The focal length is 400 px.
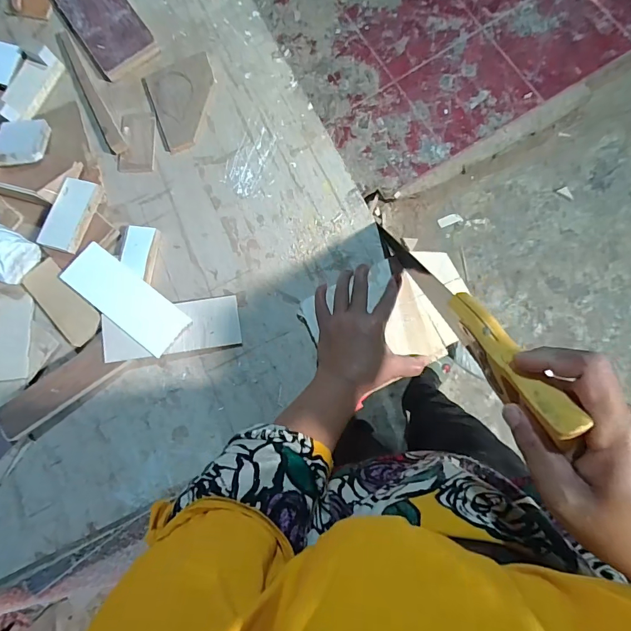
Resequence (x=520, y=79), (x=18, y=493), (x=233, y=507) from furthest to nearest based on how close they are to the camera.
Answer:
(x=520, y=79) > (x=18, y=493) > (x=233, y=507)

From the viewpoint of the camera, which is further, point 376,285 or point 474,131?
point 474,131

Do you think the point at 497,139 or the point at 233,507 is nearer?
the point at 233,507

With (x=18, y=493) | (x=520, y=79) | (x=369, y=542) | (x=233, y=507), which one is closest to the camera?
(x=369, y=542)

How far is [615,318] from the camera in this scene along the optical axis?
3.716 feet

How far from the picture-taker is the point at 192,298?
52.6cm

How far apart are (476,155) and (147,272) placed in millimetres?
975

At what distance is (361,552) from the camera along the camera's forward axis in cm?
23.0

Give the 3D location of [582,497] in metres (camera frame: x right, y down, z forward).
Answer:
(0.145, 0.099, 0.226)

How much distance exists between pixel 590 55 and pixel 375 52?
58.6cm

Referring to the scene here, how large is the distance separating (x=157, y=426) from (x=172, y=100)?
0.46 m

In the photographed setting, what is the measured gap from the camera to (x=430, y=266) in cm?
51.0

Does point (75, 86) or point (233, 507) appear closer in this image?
point (233, 507)

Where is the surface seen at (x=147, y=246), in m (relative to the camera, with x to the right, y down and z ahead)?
(-0.226, -0.093, 0.523)

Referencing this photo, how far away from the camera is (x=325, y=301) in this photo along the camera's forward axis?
499 millimetres

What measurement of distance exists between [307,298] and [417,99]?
92.1cm

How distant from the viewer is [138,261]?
518 millimetres

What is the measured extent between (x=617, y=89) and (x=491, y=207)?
1.654 ft

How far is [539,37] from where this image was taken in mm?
1120

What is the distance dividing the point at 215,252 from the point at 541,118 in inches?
42.37

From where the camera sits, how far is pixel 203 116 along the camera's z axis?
1.824ft

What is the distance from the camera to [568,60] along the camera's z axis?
1090mm

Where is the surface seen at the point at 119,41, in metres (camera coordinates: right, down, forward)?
(-0.292, -0.409, 0.566)
